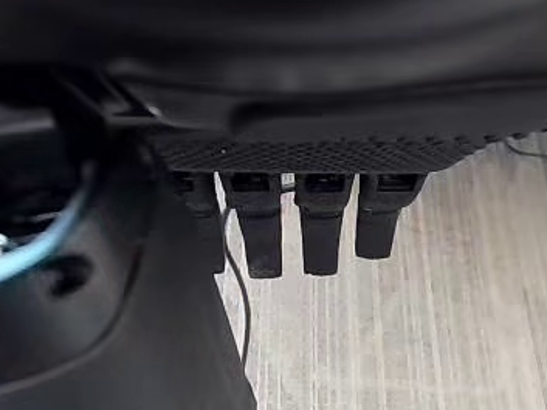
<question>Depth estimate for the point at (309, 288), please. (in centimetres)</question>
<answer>Roughly 72.8 centimetres.</answer>
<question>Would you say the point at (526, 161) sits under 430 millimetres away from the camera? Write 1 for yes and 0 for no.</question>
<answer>0</answer>
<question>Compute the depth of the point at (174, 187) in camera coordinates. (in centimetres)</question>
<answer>Roughly 7.3 centimetres.</answer>
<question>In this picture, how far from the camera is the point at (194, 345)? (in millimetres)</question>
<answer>Roughly 70 millimetres.</answer>
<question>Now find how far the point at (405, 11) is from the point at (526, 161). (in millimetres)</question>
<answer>Roughly 1054 millimetres.</answer>
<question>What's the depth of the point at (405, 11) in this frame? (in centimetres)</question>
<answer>Roughly 4.9 centimetres.</answer>
